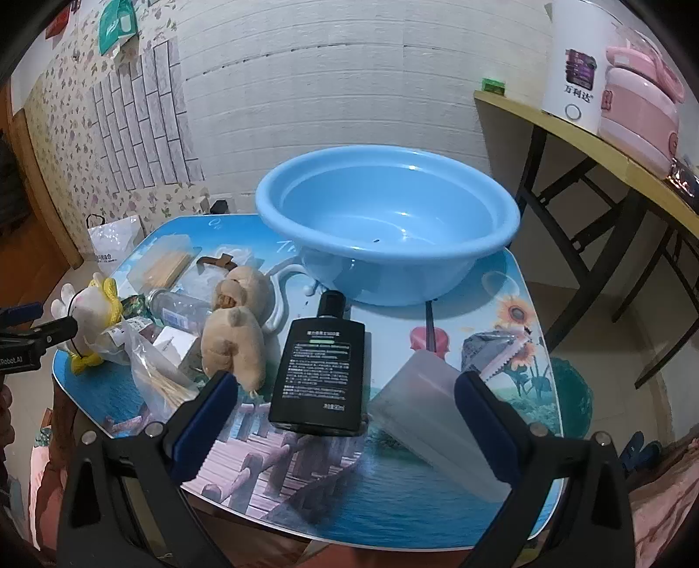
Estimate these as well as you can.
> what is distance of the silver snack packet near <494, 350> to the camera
Approximately 171 mm.
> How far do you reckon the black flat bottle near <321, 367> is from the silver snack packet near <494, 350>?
That's roughly 125 mm.
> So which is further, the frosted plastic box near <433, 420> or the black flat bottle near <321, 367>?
My answer is the black flat bottle.
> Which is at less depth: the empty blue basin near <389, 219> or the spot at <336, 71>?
The closer one is the empty blue basin near <389, 219>.
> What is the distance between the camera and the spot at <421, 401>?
Looks like 157 mm.
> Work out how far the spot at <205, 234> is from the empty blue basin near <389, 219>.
Straight line: 274 mm.
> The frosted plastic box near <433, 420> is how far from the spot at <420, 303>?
The distance is about 127 mm.
